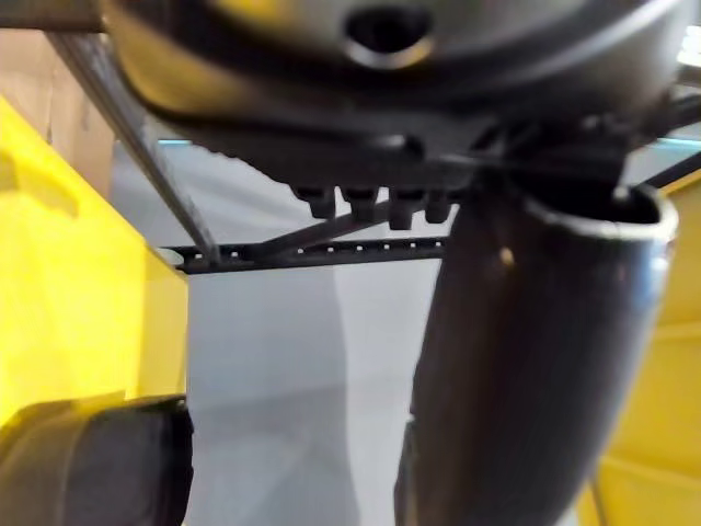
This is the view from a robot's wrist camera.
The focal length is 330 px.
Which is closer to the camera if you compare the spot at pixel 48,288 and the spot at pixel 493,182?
The spot at pixel 493,182, it seems.

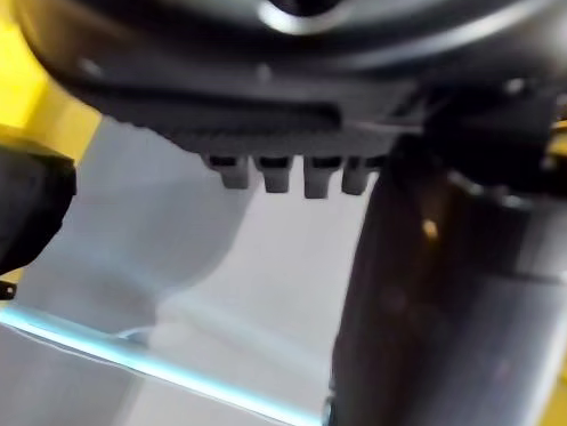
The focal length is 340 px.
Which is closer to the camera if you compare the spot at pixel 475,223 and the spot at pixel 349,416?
The spot at pixel 475,223, it seems.

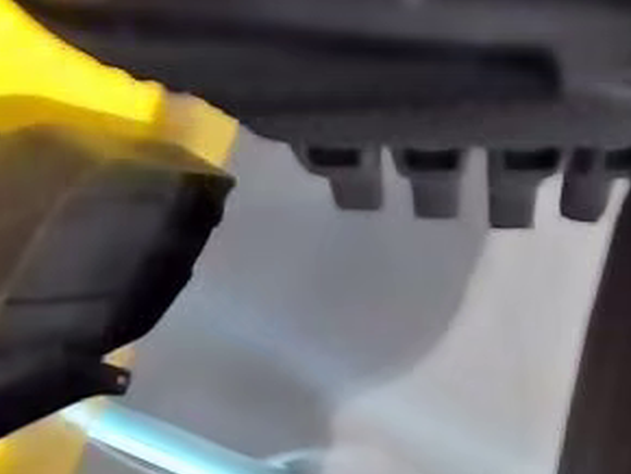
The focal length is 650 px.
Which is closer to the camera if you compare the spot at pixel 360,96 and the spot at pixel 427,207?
The spot at pixel 360,96, it seems.

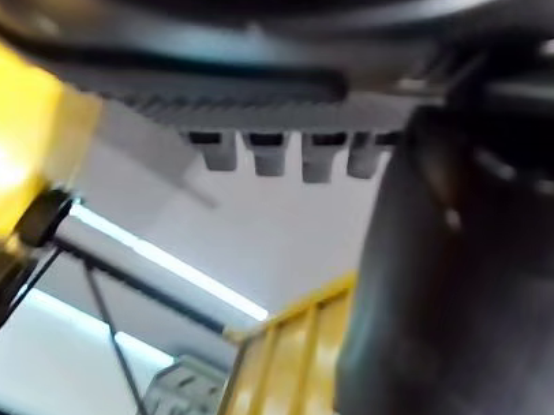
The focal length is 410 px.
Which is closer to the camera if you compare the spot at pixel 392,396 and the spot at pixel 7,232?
The spot at pixel 392,396, it seems.

